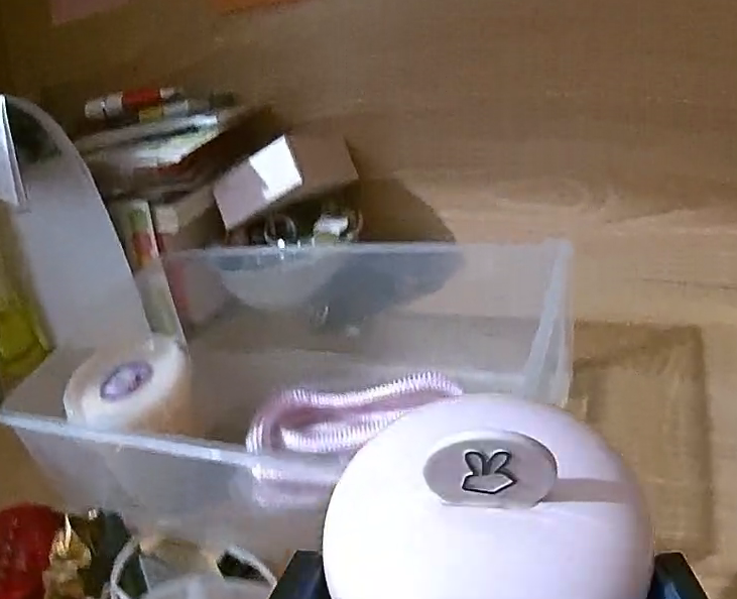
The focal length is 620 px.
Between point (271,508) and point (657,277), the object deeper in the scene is point (657,277).
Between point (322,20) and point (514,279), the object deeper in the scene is point (322,20).
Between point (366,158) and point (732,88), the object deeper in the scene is point (366,158).
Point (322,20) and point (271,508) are 324 mm apart.
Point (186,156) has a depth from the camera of 384 mm.
